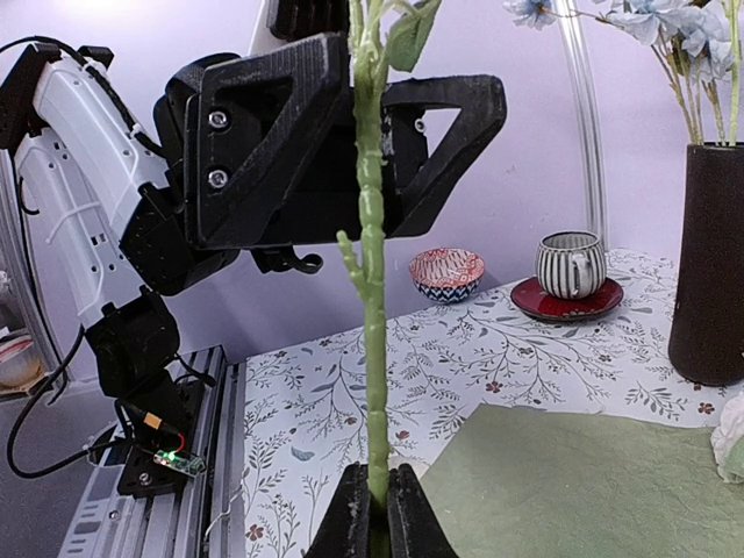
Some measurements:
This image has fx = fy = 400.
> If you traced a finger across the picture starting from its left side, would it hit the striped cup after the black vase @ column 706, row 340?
No
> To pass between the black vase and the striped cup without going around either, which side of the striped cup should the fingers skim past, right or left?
Right
